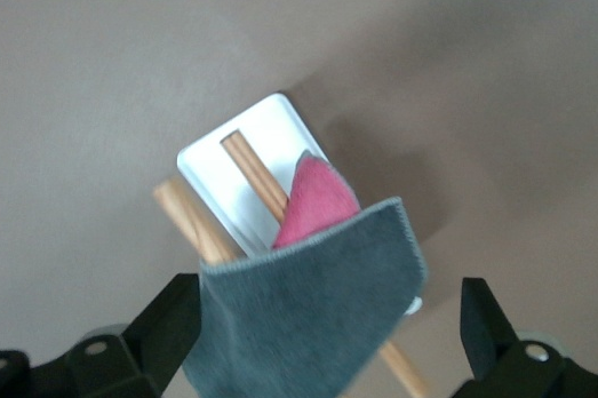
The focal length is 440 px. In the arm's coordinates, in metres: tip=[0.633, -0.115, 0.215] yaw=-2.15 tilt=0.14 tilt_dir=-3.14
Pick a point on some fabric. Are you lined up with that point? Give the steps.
Fabric: pixel (295, 318)
Spot straight below the gripper: (327, 193)
Gap right in the picture ≈ -0.020 m
Gap up in the picture ≈ -0.049 m
Picture right, in the arm's axes = (cos(yaw), sin(yaw)) = (cos(-2.15), sin(-2.15)) = (-0.547, -0.837)
Picture up, in the arm's axes = (-sin(yaw), cos(yaw)) = (0.837, -0.547)
Move = gap right * picture right + gap up * picture up = -0.020 * (-0.547, -0.837) + (-0.049) * (0.837, -0.547) = (-0.030, 0.044) m
Target = tip + move = (0.633, -0.115) + (-0.030, 0.044) = (0.603, -0.071) m
Distance to move = sqrt((-0.030)^2 + 0.044^2) = 0.053 m
Lined up (within 0.02 m)? 0.053 >= 0.02, so no
